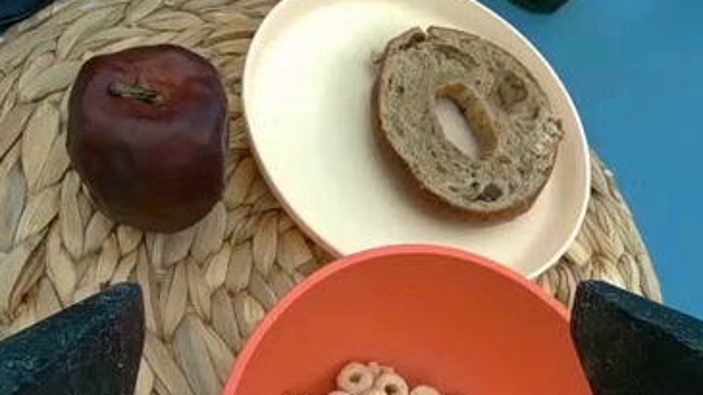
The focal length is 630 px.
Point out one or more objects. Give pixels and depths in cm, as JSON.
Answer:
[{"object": "bowl", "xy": [467, 286], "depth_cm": 22.8}]

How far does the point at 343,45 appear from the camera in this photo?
32.9cm

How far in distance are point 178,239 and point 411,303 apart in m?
0.102

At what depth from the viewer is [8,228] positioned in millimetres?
238

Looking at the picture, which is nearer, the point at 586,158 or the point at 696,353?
the point at 696,353

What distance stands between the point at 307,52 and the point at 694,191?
26.0 cm

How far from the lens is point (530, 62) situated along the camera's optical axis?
0.347m

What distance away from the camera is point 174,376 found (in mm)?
236

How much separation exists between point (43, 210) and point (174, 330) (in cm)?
7.2

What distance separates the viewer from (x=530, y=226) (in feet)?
1.018

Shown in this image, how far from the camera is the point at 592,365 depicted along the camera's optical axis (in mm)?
109

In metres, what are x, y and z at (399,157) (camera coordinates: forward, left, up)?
(0.291, -0.022, 0.019)

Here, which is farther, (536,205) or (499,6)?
(499,6)

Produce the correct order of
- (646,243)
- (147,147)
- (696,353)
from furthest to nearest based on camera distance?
(646,243)
(147,147)
(696,353)

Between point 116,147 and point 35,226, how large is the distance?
0.236ft

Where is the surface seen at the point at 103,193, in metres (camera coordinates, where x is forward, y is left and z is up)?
(0.213, 0.087, 0.001)

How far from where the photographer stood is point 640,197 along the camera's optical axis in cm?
38.0

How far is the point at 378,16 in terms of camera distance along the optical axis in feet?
1.130
